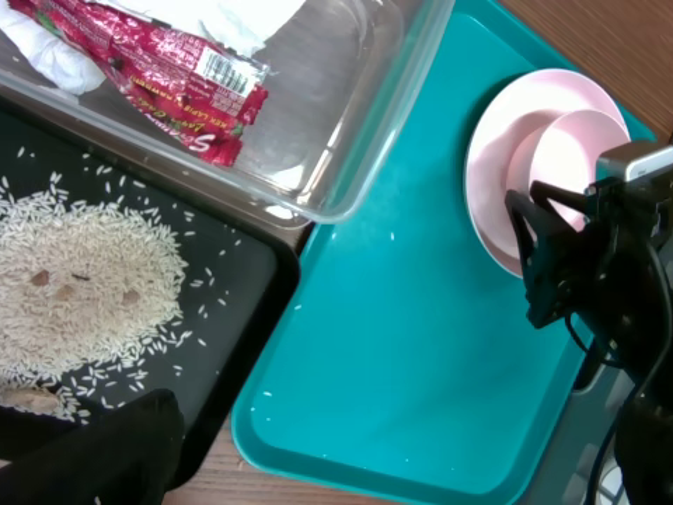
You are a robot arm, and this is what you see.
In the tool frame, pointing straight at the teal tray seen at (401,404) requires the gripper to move down.
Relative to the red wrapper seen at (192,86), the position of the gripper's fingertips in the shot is lower.
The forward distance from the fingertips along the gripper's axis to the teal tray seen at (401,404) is 23.0 cm.
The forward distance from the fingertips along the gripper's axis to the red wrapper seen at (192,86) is 21.8 cm.
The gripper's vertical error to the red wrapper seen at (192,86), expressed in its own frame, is 4.3 cm up.
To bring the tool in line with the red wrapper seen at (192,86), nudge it left.
